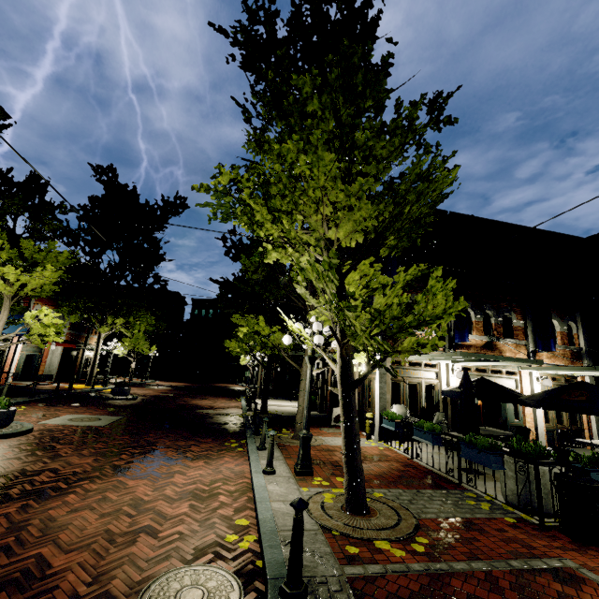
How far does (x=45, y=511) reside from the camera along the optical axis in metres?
4.56

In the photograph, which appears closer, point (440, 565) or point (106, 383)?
point (440, 565)

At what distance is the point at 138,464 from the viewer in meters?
6.91

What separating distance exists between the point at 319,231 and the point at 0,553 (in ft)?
19.5

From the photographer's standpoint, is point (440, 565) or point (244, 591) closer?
point (244, 591)

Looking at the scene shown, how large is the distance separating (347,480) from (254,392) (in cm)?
1619

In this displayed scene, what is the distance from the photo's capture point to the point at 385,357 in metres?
4.40

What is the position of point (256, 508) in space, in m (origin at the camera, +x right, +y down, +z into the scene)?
(-0.69, 3.41, 4.89)

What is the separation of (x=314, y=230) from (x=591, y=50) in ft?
396

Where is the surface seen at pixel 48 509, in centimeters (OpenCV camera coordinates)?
(-387, 324, 462)

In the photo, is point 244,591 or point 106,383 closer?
point 244,591

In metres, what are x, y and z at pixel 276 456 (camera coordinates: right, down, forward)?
(-0.61, 4.18, 7.99)

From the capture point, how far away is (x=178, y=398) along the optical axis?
20781 mm

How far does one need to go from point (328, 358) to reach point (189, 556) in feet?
12.3

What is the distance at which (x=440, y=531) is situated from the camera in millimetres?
4691

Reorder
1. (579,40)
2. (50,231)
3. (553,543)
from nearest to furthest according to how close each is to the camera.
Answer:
(553,543) → (50,231) → (579,40)

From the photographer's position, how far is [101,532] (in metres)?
4.13

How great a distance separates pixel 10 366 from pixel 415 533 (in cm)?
2670

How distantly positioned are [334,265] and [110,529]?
4.82m

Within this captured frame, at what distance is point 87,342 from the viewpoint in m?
29.0

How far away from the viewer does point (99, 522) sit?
172 inches

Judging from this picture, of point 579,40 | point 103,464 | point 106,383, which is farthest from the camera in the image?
point 579,40

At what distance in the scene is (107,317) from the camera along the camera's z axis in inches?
895
